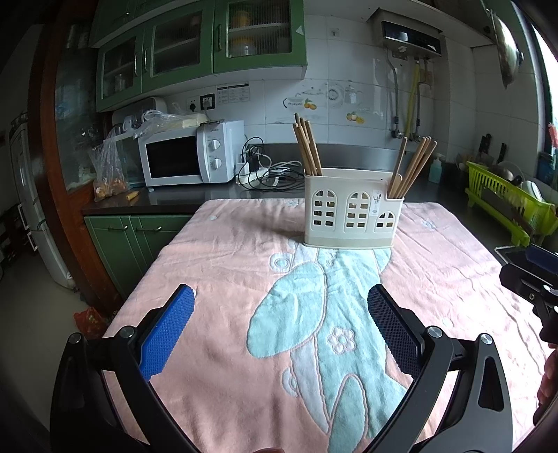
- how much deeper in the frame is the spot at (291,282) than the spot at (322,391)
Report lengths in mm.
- 155 mm
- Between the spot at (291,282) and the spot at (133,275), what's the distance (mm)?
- 977 mm
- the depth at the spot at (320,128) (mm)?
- 1038 mm
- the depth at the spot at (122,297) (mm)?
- 1010 mm
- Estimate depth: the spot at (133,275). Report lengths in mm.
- 896 mm
